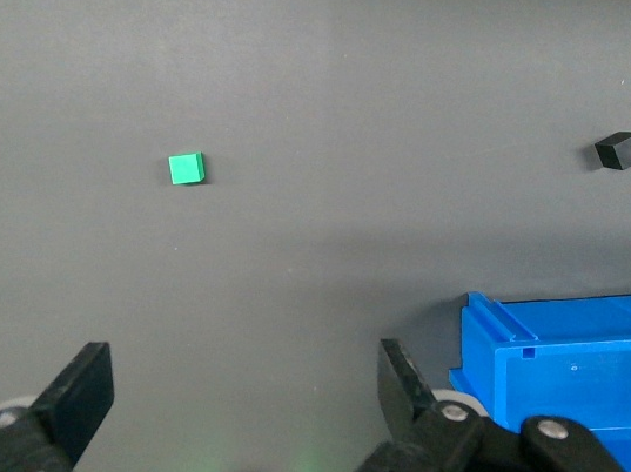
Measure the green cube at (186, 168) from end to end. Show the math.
Actual span ≈ 4.3 cm
Endpoints: (170, 171), (203, 166)
Apparent span = sqrt((203 - 170)^2 + (171 - 166)^2) = 33 px
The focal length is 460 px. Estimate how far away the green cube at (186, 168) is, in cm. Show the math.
Depth = focal length * actual span / apparent span = 460 * 4.3 / 33 = 59.9 cm
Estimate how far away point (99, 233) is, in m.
0.628
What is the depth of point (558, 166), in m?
0.590
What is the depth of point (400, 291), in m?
0.630
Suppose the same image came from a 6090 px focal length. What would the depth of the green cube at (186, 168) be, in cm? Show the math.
Depth = focal length * actual span / apparent span = 6090 * 4.3 / 33 = 793.5 cm
